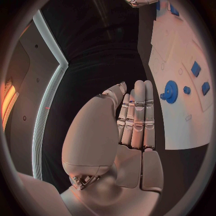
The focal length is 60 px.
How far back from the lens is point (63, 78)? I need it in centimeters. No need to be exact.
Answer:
About 117cm
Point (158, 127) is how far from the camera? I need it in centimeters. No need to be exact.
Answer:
About 24cm
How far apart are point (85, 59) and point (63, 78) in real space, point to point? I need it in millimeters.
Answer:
About 638mm
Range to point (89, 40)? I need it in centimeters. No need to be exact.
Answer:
About 98cm
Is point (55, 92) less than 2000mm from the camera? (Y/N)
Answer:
Y
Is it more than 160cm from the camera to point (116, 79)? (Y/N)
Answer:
N
